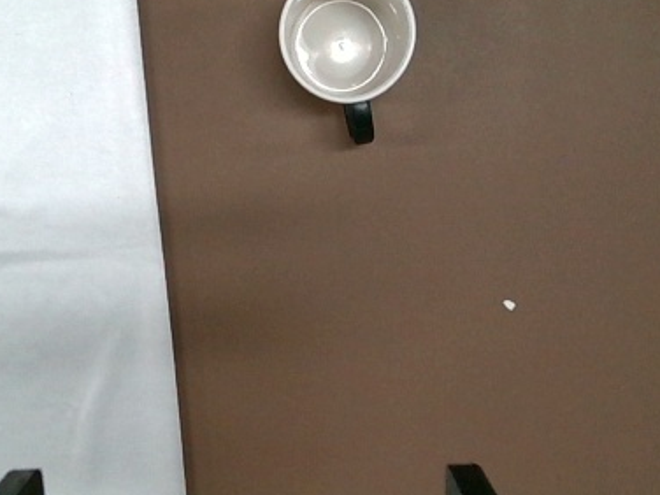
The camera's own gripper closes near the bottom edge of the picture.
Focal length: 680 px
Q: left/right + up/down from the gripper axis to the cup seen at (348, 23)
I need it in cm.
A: It's 6.0 centimetres to the right and 17.9 centimetres up in the gripper's frame.
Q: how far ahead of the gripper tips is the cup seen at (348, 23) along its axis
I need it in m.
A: 0.405 metres in the pointing direction.
